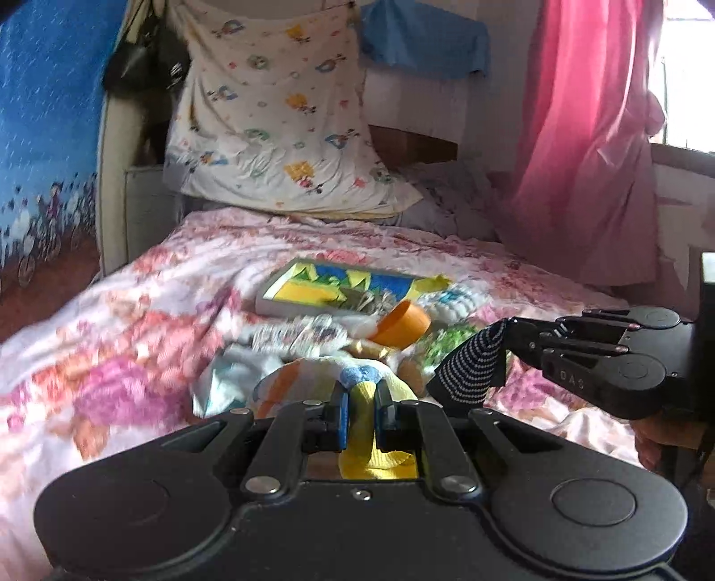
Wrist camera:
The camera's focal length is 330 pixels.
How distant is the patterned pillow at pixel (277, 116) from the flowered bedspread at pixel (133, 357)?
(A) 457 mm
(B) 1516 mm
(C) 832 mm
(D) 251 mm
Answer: B
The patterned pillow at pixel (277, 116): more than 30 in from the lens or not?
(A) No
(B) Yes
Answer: B
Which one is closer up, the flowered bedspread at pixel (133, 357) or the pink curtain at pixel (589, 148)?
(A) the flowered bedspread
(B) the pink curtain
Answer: A
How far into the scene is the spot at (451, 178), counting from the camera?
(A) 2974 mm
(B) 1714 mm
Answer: B
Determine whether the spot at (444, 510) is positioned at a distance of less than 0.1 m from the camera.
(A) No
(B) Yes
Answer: B
